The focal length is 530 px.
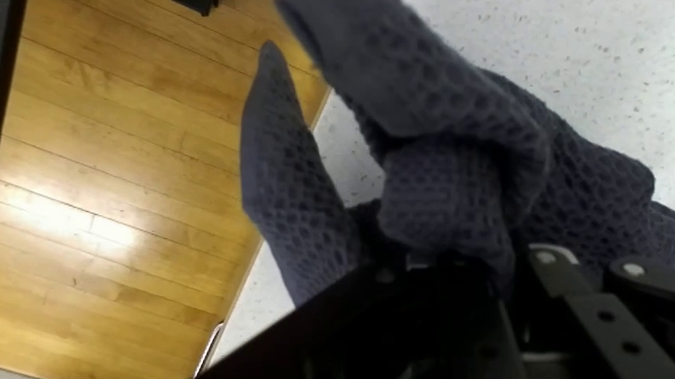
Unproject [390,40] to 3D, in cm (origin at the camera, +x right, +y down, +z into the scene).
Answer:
(1.1, -3.2, 11.3)

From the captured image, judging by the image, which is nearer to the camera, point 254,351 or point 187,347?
point 254,351

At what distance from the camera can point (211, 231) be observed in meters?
1.33

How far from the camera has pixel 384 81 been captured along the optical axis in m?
0.12

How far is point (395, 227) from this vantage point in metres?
0.13

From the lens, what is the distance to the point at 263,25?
3.588ft

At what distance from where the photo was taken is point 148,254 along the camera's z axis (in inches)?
53.67

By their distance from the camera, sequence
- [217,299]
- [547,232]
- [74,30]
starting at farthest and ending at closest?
[217,299], [74,30], [547,232]

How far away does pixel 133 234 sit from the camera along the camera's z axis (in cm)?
133.8

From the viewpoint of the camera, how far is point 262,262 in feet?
1.01

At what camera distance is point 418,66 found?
0.374 feet

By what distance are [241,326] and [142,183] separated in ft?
3.36

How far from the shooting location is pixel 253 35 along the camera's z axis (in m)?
1.10

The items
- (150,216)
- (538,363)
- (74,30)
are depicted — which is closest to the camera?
(538,363)

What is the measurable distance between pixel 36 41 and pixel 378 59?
4.009 ft

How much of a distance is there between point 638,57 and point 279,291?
230 mm

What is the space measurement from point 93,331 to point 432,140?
1.56 metres

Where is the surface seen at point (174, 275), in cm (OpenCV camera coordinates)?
(-41.3, 21.9, 139.1)

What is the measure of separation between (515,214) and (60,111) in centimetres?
125.2

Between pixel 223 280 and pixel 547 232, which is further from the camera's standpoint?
pixel 223 280

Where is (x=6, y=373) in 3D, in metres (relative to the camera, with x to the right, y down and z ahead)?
(-0.916, 0.511, 1.560)

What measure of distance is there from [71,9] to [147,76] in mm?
184

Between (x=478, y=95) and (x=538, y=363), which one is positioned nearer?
(x=538, y=363)
